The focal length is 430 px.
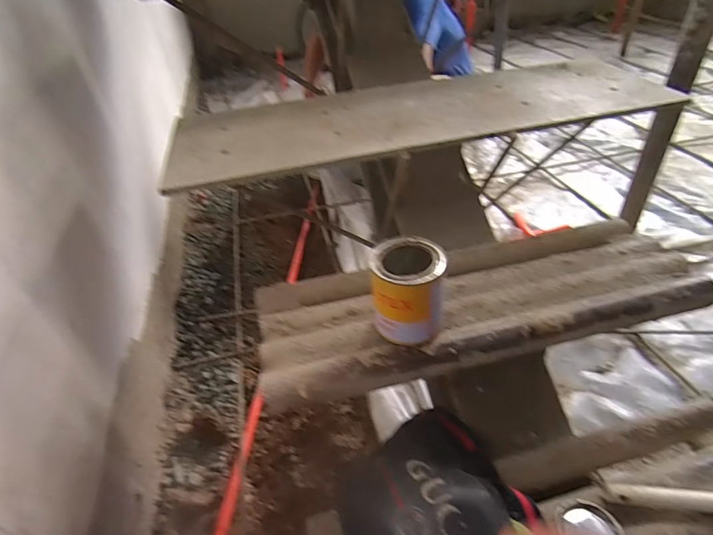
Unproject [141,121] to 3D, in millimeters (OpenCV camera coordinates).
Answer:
(-655, -447, 1354)

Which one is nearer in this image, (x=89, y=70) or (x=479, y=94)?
(x=479, y=94)

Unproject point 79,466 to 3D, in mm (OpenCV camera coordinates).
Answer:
(-387, 278, 631)

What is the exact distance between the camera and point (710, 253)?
1198 millimetres

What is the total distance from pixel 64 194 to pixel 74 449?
42.3 cm

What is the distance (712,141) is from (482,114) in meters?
1.67

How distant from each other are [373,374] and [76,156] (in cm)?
72.4

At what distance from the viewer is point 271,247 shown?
152.5cm

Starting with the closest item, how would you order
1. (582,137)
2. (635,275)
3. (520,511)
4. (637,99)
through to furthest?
(520,511) < (635,275) < (637,99) < (582,137)

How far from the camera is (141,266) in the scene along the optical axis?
104.7cm

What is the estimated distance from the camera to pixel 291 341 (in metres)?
0.54

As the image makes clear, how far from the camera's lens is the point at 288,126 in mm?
685

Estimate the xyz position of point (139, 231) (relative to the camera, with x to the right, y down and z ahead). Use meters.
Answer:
(-0.531, -0.090, 1.095)

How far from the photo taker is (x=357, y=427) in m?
0.88

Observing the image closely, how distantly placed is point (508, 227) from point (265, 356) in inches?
43.25

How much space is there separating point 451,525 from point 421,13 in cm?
146.5

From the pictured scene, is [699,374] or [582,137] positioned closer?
[699,374]

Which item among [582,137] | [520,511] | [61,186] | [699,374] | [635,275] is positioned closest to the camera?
[520,511]

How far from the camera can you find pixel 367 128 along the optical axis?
0.65 m

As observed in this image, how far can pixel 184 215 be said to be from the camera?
1.63 m

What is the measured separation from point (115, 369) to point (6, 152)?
0.40 meters

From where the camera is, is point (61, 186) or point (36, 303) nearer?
point (36, 303)

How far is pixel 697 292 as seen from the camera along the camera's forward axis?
54.6cm
